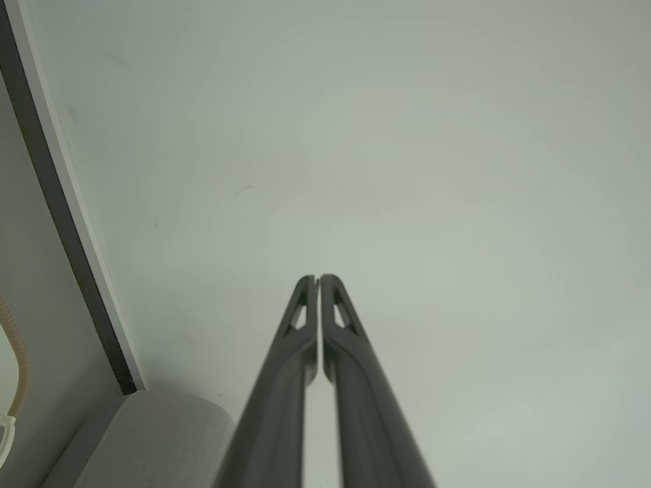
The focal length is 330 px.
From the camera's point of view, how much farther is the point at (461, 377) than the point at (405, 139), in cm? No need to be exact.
25 centimeters, approximately.

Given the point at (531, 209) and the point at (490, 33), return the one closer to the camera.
That would be the point at (490, 33).

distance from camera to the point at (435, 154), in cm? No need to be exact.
That's 59 centimeters.

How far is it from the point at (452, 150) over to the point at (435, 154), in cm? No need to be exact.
Best guess: 3 centimeters.

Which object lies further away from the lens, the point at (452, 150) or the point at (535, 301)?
The point at (535, 301) is the more distant one.

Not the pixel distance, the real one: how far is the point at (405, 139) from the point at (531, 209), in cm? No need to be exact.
I get 28 centimeters.

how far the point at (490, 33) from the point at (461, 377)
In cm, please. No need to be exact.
I'd say 73 centimeters.

